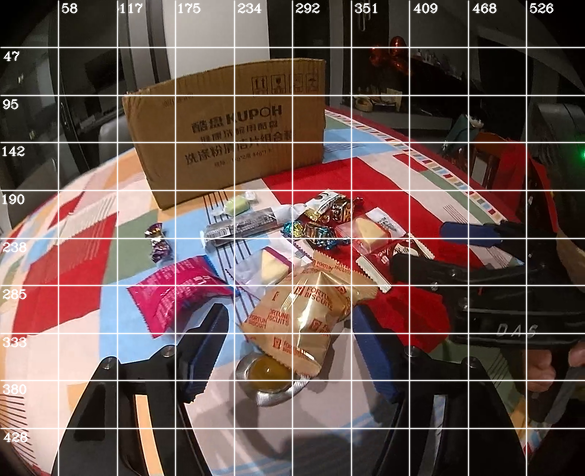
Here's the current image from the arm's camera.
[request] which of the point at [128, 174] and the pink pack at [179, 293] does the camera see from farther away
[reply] point at [128, 174]
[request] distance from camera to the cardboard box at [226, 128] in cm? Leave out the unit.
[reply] 21.3
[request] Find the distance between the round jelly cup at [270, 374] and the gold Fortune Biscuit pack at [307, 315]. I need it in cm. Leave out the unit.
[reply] 4.1
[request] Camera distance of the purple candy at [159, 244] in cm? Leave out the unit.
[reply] 18.5
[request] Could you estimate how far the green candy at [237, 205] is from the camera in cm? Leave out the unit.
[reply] 22.8
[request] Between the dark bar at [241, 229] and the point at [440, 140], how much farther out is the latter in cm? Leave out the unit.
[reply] 224.9
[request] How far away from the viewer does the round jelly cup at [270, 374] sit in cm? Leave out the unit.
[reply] 11.5
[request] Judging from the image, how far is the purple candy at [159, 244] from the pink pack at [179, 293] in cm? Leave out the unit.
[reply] 7.9
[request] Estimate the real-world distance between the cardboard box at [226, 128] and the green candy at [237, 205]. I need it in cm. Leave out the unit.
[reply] 8.8
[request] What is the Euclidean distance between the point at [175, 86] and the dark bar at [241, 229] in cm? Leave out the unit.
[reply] 16.1
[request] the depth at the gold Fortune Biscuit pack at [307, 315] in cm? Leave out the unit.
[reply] 11.7
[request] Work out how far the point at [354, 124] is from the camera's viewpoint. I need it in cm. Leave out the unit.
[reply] 45.8
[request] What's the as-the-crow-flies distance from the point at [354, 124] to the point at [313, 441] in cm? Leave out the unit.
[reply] 56.2
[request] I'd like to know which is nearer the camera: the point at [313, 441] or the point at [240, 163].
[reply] point at [313, 441]
